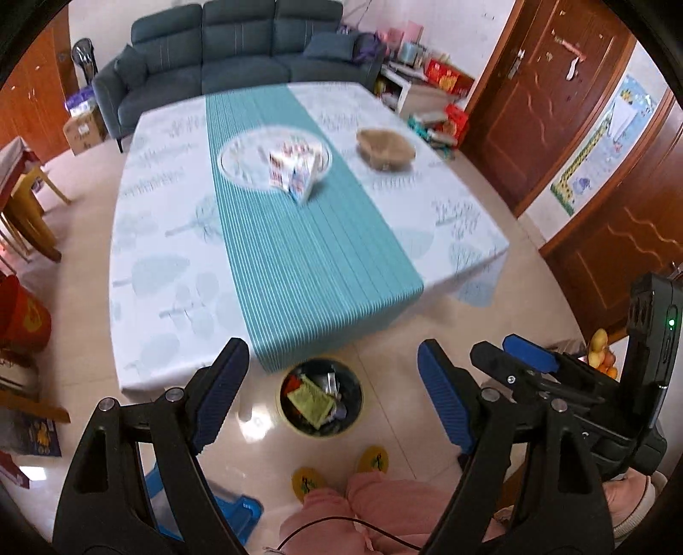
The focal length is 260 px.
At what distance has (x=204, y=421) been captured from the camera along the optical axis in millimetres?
69

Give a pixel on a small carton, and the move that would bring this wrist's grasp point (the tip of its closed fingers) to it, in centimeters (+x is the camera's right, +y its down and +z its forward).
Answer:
(295,171), offset (-5.6, -17.3, 22.0)

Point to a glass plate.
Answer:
(239, 159)

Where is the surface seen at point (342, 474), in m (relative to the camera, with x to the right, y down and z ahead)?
(0.025, 0.713, 0.714)

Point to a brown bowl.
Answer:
(385,150)

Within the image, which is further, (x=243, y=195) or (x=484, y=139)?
(x=484, y=139)

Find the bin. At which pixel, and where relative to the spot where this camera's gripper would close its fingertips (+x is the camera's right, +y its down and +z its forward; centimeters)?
(319, 396), offset (-4.7, 35.3, 60.8)

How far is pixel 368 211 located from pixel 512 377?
326 millimetres

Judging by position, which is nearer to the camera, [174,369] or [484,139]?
[174,369]

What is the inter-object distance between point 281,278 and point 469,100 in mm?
2268

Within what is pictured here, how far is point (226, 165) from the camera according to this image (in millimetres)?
402

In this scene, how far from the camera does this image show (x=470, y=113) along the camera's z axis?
1.696 m

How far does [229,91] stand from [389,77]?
1.191m

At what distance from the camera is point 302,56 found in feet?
4.987

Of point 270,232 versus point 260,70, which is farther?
point 260,70

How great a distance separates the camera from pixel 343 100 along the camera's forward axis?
60.5 centimetres

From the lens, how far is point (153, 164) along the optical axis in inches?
14.96

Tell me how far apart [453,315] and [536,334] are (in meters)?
0.636

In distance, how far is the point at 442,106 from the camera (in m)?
1.746

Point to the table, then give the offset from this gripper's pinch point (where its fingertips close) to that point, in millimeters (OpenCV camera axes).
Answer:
[170,238], offset (-230, -78, 184)

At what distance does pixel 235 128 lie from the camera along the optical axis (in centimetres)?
46.4

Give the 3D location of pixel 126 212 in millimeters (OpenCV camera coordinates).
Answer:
(-339, -92, 320)
